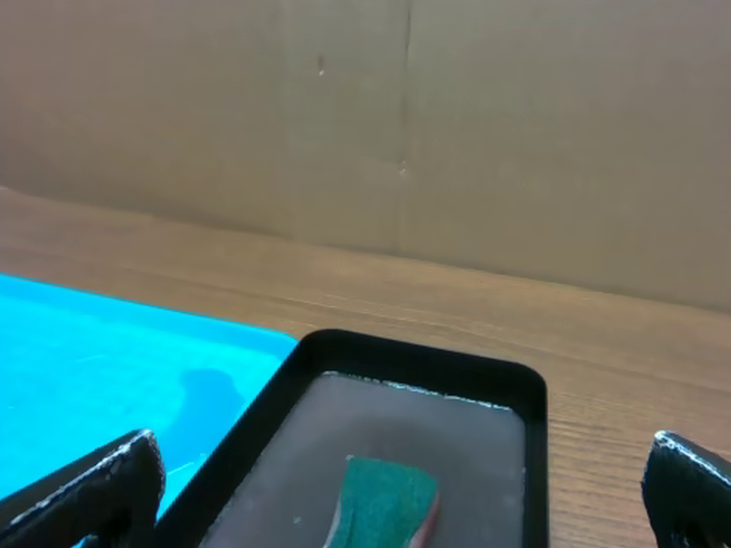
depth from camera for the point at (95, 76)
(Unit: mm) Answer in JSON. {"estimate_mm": 718}
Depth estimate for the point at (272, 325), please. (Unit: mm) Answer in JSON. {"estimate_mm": 491}
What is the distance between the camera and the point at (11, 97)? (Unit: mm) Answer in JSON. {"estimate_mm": 817}
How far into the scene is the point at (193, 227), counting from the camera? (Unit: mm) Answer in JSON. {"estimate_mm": 725}
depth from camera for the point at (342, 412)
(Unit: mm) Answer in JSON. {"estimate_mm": 378}
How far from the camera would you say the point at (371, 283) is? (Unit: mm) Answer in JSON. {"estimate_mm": 584}
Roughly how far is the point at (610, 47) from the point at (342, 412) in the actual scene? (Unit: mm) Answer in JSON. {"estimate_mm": 426}
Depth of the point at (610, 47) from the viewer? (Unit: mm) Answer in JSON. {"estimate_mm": 475}
